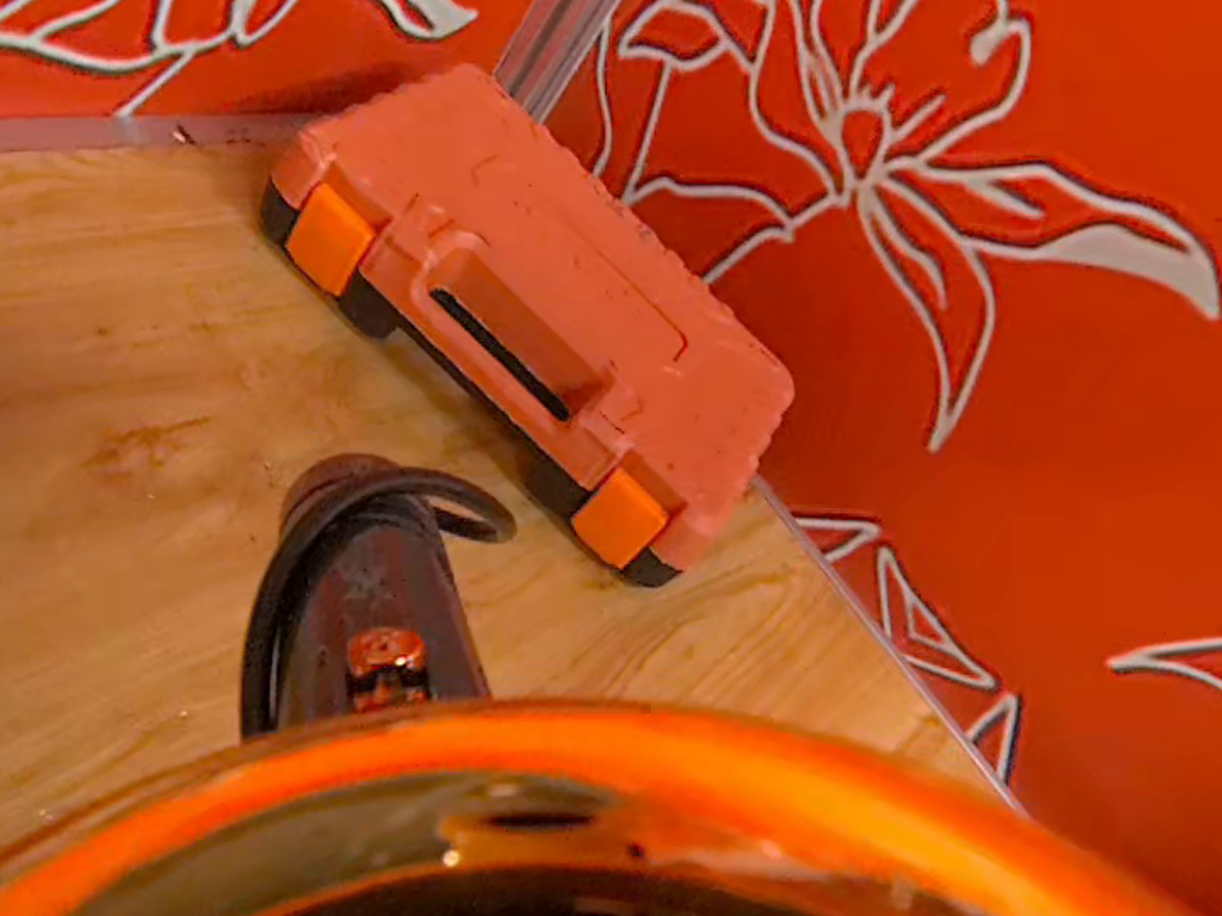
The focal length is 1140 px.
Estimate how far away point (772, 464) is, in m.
0.791
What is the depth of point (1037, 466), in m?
0.690
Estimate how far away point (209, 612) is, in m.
0.424
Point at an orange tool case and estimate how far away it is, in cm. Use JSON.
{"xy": [437, 211], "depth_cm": 55.6}
